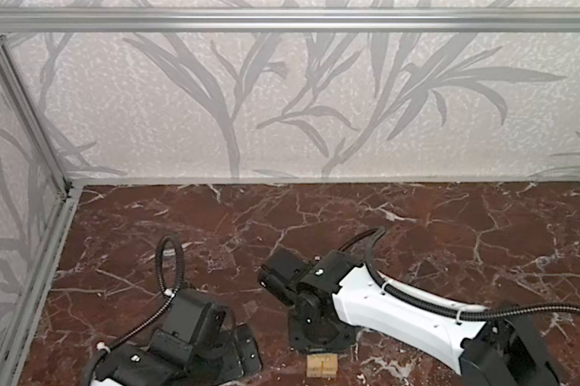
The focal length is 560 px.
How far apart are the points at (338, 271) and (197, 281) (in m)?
0.466
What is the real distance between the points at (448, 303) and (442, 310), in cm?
1.3
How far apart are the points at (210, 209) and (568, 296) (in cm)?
73.4
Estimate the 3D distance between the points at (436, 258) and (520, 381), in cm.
55.5
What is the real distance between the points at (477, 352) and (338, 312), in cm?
19.0
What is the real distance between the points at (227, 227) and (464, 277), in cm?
48.9
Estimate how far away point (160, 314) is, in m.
0.645
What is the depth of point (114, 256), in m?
1.119
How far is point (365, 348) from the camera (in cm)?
98.7
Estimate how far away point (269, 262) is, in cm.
76.7
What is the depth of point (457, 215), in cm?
119.1
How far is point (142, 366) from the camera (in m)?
0.583
